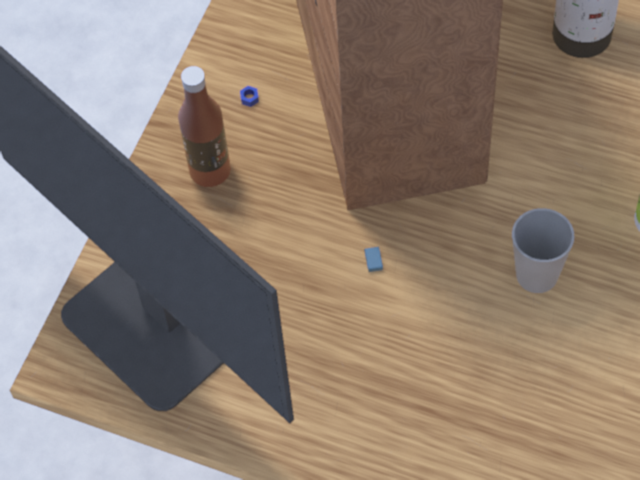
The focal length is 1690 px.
What's the camera depth reading for the cup at pixel (541, 243)? [meters] No need to be exact. Just the number. Answer: 2.3
Guess how far the nut at pixel (249, 100) is from the lens. [meters] No need to be exact. Just the number. Answer: 2.5
Is the bottle at pixel (203, 132) less than 3 meters away from where the picture was taken? True or false? Answer: true
From where this photo was taken, how far away is pixel (507, 43)? [meters] No need to be exact. Just the number. Answer: 2.5
